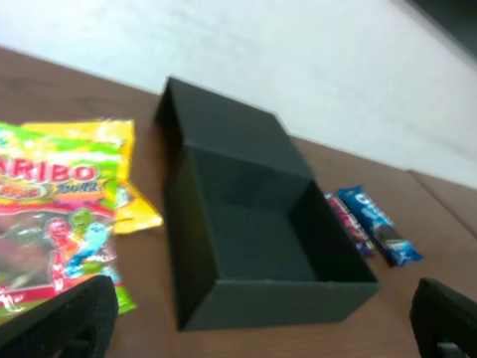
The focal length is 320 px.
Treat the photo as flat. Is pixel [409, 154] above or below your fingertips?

above

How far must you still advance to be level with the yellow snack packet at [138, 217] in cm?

20.6

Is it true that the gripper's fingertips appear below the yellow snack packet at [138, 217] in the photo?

yes

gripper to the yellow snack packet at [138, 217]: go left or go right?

left

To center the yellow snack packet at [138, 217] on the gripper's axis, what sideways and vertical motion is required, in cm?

left by 12.4; down by 10.6

